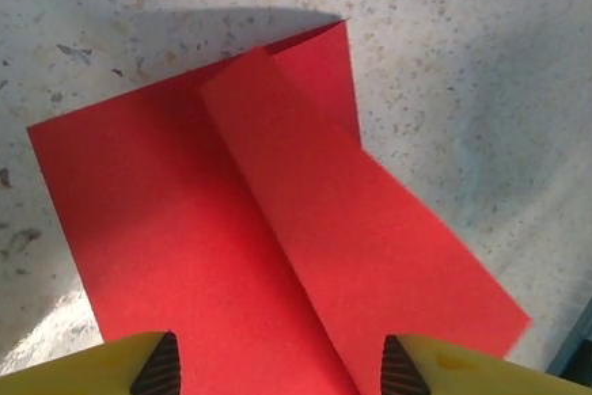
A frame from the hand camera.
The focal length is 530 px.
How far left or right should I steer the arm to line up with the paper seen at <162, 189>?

Maybe 26 mm to the left.

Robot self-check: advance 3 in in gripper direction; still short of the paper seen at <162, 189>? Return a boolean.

False

